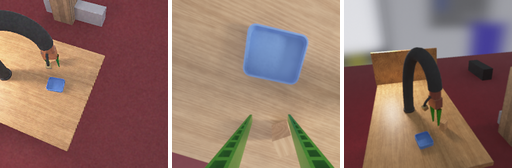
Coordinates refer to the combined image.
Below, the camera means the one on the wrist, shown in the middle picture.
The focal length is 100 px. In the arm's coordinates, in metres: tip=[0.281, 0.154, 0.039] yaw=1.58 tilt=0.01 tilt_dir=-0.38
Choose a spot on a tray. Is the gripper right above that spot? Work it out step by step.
Tray: pixel (274, 54)
Spot straight below the gripper: (270, 97)
Gap right in the picture ≈ 0.009 m
Gap up in the picture ≈ 0.090 m
Picture right, in the arm's axes = (cos(yaw), sin(yaw)) = (cos(1.58), sin(1.58)) = (-0.009, 1.000)
Picture up, in the arm's axes = (-sin(yaw), cos(yaw)) = (-1.000, -0.009)
Move = gap right × picture right + gap up × picture up = 0.009 × (-0.009, 1.000) + 0.090 × (-1.000, -0.009) = (-0.090, 0.008) m
Goal = tip + move = (0.281, 0.154) + (-0.090, 0.008) = (0.191, 0.162) m
Length of the move = √((-0.090)² + 0.008²) = 0.090 m
Lined up (within 0.02 m)? 0.090 ≥ 0.02, so no
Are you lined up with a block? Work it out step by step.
Block: pixel (283, 139)
Spot straight below the gripper: (270, 97)
Gap right in the picture ≈ 0.023 m
Gap up in the picture ≈ -0.065 m
Picture right, in the arm's axes = (cos(yaw), sin(yaw)) = (cos(1.58), sin(1.58)) = (-0.009, 1.000)
Picture up, in the arm's axes = (-sin(yaw), cos(yaw)) = (-1.000, -0.009)
Move = gap right × picture right + gap up × picture up = 0.023 × (-0.009, 1.000) + (-0.065) × (-1.000, -0.009) = (0.065, 0.024) m
Goal = tip + move = (0.281, 0.154) + (0.065, 0.024) = (0.346, 0.178) m
Length of the move = √(0.065² + 0.024²) = 0.069 m
Lined up (within 0.02 m)? 0.069 ≥ 0.02, so no
